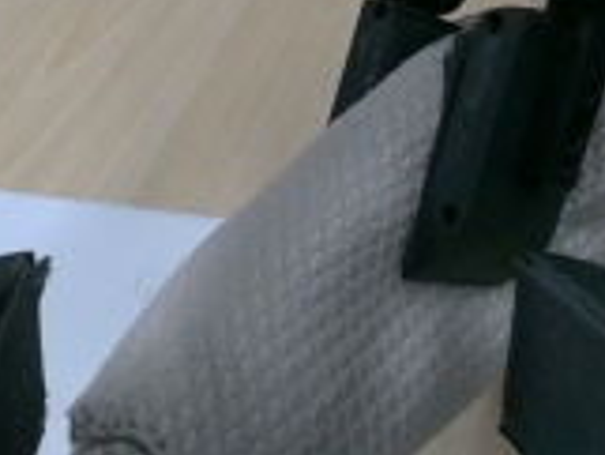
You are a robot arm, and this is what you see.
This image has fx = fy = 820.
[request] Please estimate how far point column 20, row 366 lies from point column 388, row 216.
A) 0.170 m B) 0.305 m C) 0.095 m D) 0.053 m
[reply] D
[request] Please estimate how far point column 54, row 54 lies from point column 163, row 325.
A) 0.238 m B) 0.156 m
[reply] A
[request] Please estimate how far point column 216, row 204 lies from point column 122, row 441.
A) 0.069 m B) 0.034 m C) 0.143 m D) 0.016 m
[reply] C
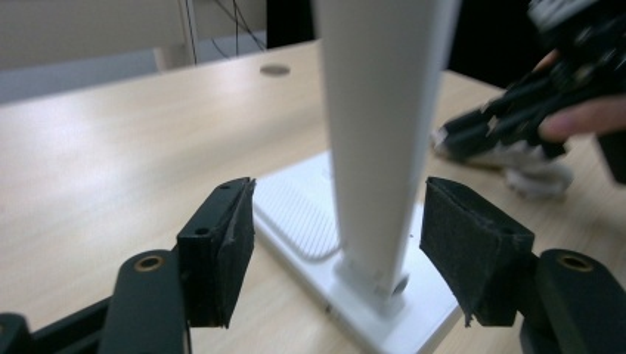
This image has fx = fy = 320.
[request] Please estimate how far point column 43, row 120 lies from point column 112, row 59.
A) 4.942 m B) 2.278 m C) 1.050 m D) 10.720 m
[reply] B
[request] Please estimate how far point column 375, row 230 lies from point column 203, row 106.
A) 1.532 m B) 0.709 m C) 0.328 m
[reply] C
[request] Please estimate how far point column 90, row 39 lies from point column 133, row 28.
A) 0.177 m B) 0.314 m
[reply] A
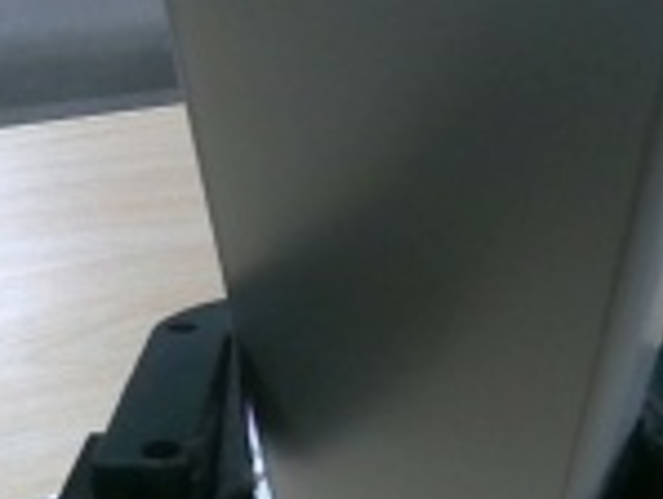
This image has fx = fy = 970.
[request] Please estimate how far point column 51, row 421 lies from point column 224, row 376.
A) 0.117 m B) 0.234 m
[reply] B
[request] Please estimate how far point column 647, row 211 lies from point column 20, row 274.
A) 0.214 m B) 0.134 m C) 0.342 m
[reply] C
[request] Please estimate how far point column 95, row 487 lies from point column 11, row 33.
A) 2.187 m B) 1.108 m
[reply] A
